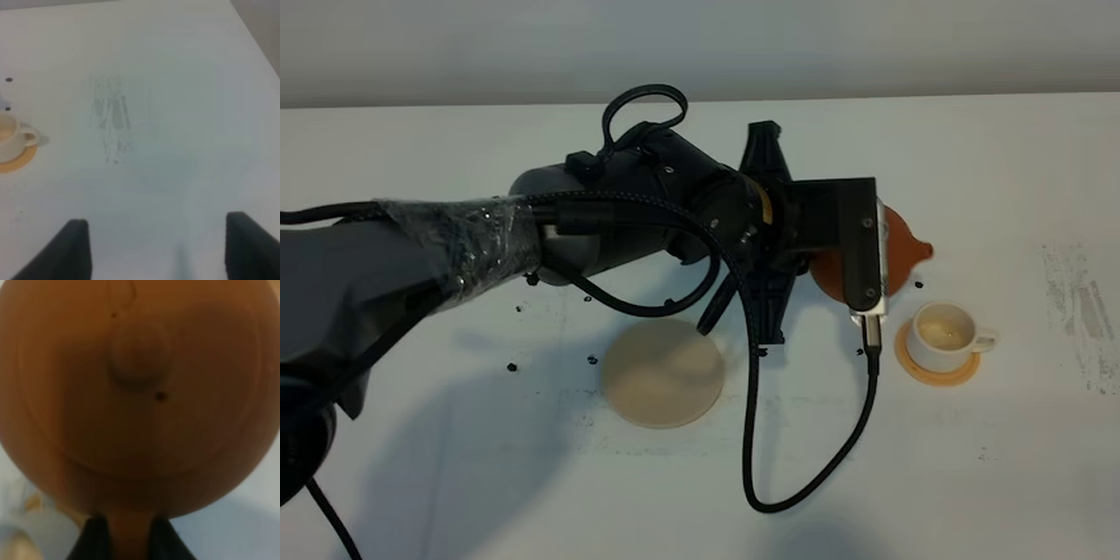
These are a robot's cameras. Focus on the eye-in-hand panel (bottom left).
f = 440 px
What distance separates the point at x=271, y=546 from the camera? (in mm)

208

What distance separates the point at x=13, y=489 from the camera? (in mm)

301

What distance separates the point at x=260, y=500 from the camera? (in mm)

211

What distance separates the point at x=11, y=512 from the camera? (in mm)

303

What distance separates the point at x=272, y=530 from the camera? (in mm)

208

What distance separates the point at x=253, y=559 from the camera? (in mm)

211

